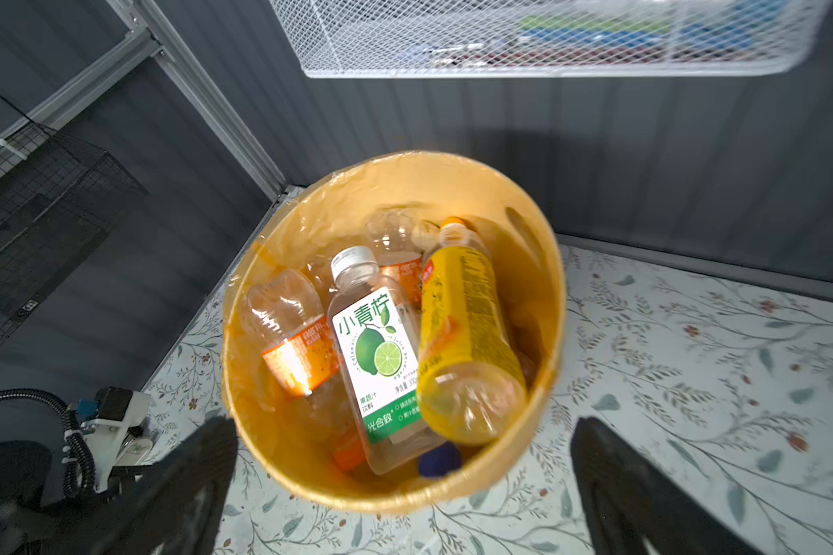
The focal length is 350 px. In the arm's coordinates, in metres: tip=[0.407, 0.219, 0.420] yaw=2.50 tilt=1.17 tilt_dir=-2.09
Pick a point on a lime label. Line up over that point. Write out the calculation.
Lime label: pixel (378, 360)
Where the gripper would land: (464, 487)
Offset right in the picture ≈ -0.067 m
Offset up in the picture ≈ 0.088 m
Picture right, in the arm's axes = (cos(yaw), sin(yaw)) = (cos(2.50), sin(2.50)) = (-0.801, 0.598)
Picture up, in the arm's axes = (-sin(yaw), cos(yaw)) = (-0.598, -0.801)
Move = offset right × picture right + offset up × picture up = -0.067 × (-0.801, 0.598) + 0.088 × (-0.598, -0.801) = (0.001, -0.111) m
Goal = tip + move = (0.407, 0.219) + (0.001, -0.111) = (0.408, 0.108) m
Distance to move = √(0.001² + (-0.111)²) = 0.111 m
Already lined up (within 0.02 m)? 0.111 ≥ 0.02, so no
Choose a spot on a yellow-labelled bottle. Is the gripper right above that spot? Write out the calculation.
Yellow-labelled bottle: pixel (463, 332)
Where the gripper would land: (464, 487)
Offset right in the picture ≈ 0.011 m
Offset up in the picture ≈ 0.069 m
Picture right, in the arm's axes = (cos(yaw), sin(yaw)) = (cos(2.50), sin(2.50)) = (-0.801, 0.598)
Picture up, in the arm's axes = (-sin(yaw), cos(yaw)) = (-0.598, -0.801)
Move = offset right × picture right + offset up × picture up = 0.011 × (-0.801, 0.598) + 0.069 × (-0.598, -0.801) = (-0.050, -0.049) m
Goal = tip + move = (0.407, 0.219) + (-0.050, -0.049) = (0.357, 0.170) m
Distance to move = √((-0.050)² + (-0.049)²) = 0.070 m
Lined up (within 0.02 m)? 0.070 ≥ 0.02, so no
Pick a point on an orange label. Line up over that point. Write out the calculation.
Orange label: pixel (292, 344)
Where the gripper would land: (464, 487)
Offset right in the picture ≈ -0.124 m
Offset up in the picture ≈ 0.092 m
Picture right, in the arm's axes = (cos(yaw), sin(yaw)) = (cos(2.50), sin(2.50)) = (-0.801, 0.598)
Picture up, in the arm's axes = (-sin(yaw), cos(yaw)) = (-0.598, -0.801)
Move = offset right × picture right + offset up × picture up = -0.124 × (-0.801, 0.598) + 0.092 × (-0.598, -0.801) = (0.044, -0.148) m
Goal = tip + move = (0.407, 0.219) + (0.044, -0.148) = (0.451, 0.071) m
Distance to move = √(0.044² + (-0.148)²) = 0.154 m
Already lined up (within 0.02 m)? 0.154 ≥ 0.02, so no
